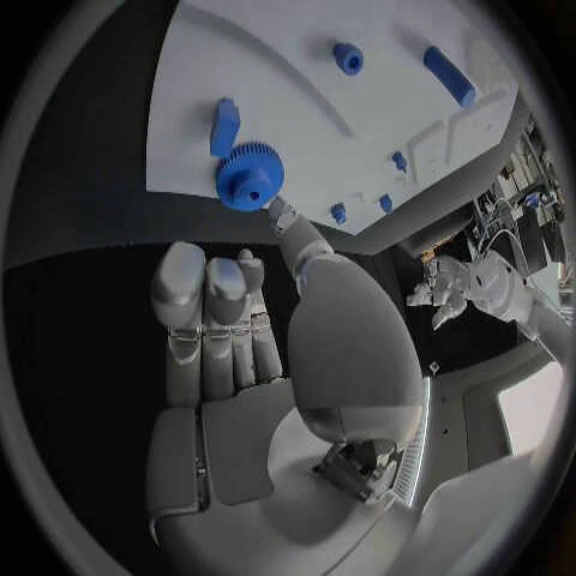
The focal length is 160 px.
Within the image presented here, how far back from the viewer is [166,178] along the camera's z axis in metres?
0.098

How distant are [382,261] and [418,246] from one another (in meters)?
0.853

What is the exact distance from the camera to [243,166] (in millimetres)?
107

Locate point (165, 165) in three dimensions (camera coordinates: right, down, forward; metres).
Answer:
(-0.090, -0.074, 0.088)

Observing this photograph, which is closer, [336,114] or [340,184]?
[336,114]

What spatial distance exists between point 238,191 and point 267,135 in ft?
0.136

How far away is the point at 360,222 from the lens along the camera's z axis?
0.301m

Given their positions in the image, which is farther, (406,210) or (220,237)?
(406,210)

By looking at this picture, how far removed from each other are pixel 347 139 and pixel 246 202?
103 millimetres

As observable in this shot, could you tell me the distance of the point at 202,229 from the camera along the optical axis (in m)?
0.182

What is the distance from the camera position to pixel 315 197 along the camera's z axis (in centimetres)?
19.0

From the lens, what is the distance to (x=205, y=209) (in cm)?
15.5

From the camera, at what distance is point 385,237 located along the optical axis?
47.8 cm

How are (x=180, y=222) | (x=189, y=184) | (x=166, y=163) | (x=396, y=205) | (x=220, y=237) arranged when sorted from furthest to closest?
(x=396, y=205)
(x=220, y=237)
(x=180, y=222)
(x=189, y=184)
(x=166, y=163)

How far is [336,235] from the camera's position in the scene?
1.133 feet

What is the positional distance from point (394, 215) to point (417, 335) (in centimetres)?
261.5

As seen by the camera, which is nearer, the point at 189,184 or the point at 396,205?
the point at 189,184

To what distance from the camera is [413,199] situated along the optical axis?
0.264 m

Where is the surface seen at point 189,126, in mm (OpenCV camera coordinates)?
(-62, -85, 74)

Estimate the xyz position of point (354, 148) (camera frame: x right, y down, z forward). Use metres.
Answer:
(0.070, -0.110, 0.126)

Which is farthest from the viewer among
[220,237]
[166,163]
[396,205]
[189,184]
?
[396,205]

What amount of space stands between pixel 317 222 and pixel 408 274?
273.8 cm
